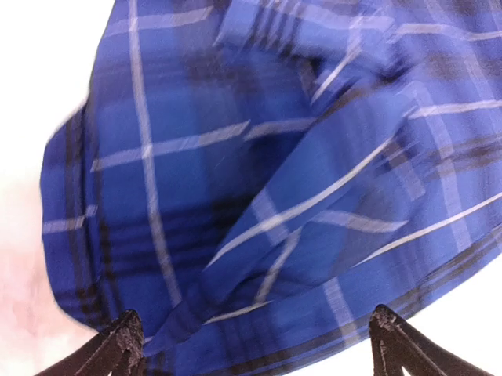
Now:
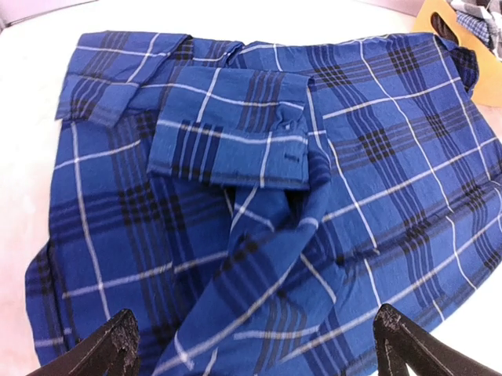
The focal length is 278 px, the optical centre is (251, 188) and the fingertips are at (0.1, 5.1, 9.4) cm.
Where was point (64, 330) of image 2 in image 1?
[87, 209]
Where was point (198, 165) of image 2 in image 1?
[277, 38]
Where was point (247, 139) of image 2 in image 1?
[329, 25]
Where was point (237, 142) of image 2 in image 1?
[320, 26]
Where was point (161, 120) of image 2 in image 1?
out of view
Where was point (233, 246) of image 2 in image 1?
[320, 113]
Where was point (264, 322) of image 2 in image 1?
[355, 202]
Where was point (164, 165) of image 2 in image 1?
[238, 35]
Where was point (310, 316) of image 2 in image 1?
[398, 207]
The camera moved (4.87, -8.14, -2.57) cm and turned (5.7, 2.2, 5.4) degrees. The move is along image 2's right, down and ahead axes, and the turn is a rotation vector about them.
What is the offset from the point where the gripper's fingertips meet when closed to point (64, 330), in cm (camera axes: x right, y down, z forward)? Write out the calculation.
Same point in image 1: (87, 209)
Lens distortion: too large to triangulate
Estimated depth ≈ 17.8 cm
Right of the camera ≈ -16.0 cm
Down from the camera ≈ 12.2 cm
Offset = (right, down, depth) − fingertips = (-16.0, 12.2, 17.8) − (0.1, 5.1, 9.4) = (-16.1, 7.1, 8.4) cm
Between the fingers? no
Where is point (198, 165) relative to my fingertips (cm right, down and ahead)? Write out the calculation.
Same point in image 1: (277, 38)
Lens distortion: too large to triangulate
Estimated depth ≈ 23.5 cm
Right of the camera = (x − centre x) × depth / focal length = (198 − 251) × 23.5 / 278 = -4.5 cm
Down from the camera = (y − centre y) × depth / focal length = (165 − 188) × 23.5 / 278 = -1.9 cm
Offset = (right, down, depth) − fingertips = (-4.5, -1.9, 23.5) − (0.1, 5.1, 9.4) = (-4.6, -7.0, 14.1) cm
Between the fingers? no
